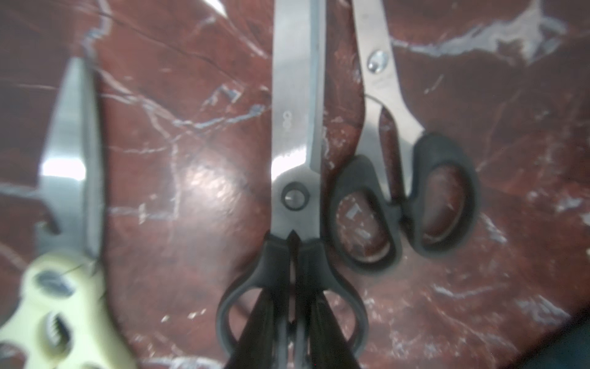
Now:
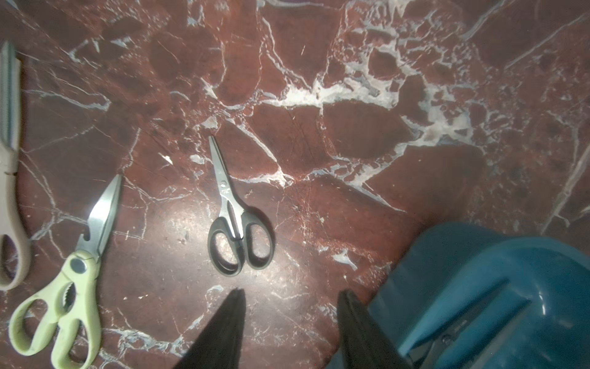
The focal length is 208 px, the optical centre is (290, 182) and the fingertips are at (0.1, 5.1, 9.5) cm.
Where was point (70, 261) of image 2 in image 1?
[36, 279]
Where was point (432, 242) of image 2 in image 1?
out of view
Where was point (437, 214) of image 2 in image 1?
out of view
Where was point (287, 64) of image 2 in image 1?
out of view
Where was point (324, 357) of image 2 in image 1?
[500, 365]
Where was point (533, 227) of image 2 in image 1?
out of view
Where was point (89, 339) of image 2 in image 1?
out of view
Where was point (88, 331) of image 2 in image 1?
out of view
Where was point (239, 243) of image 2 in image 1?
[403, 209]
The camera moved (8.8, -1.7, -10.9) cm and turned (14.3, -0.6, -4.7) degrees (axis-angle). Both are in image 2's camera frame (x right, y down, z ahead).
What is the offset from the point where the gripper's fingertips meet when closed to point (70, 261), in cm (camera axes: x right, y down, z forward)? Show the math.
Match in image 1: (36, 279)
Lens distortion: small
Corrected for the turn = (36, 279) rotated by (-14.3, 0.6, 4.7) degrees = (-7, 324)
Parallax in x = -7 - 70 = -77 px
Pixels from centre = -7 - 290 = -297 px
Depth = (focal length · move right - pixels from centre · move ahead) / parallax = (208 · 8.8 - (-297) · (-10.9)) / (-77) = (1830.4 - 3237.3) / (-77) = -1406.9 / (-77) = 18.3 cm
Right of the camera ≈ -19.4 cm
Down from the camera ≈ 6.6 cm
From the fingertips = (right, down, depth) - fingertips = (-19.4, 6.6, 18.3) - (0.1, 5.1, 9.5) = (-19.5, 1.5, 8.8) cm
Between the fingers? no
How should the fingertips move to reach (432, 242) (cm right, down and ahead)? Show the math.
Match in image 1: out of view, so can't triangulate
Depth by eye ≈ 16.2 cm
Right of the camera ≈ 11.2 cm
Down from the camera ≈ 4.4 cm
From the fingertips = (right, down, depth) - fingertips = (11.2, 4.4, 16.2) - (0.1, 5.1, 9.5) = (11.1, -0.7, 6.7) cm
Between the fingers? no
